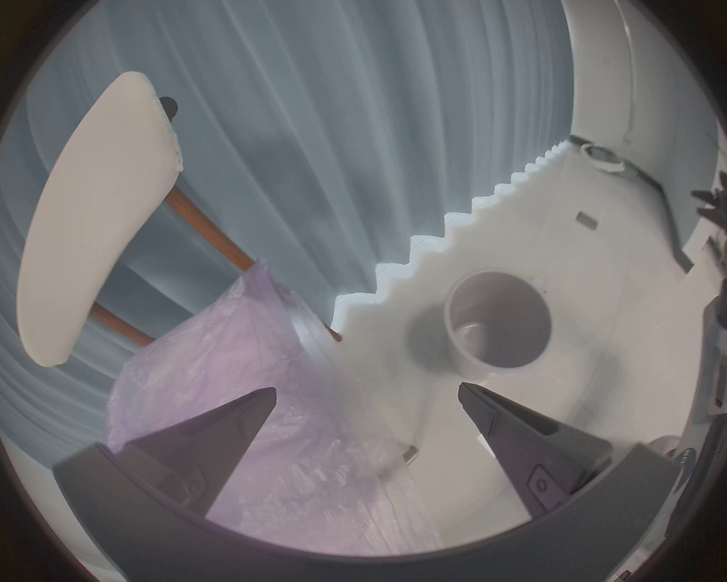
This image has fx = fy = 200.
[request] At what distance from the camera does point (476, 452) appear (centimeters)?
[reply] 36.6 centimetres
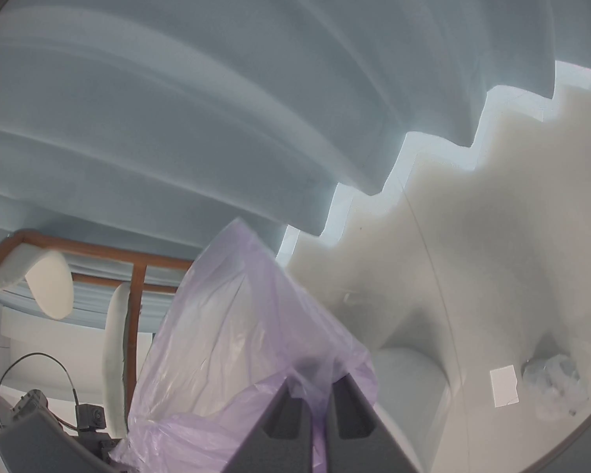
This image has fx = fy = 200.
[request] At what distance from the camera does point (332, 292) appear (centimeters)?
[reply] 45.4 centimetres
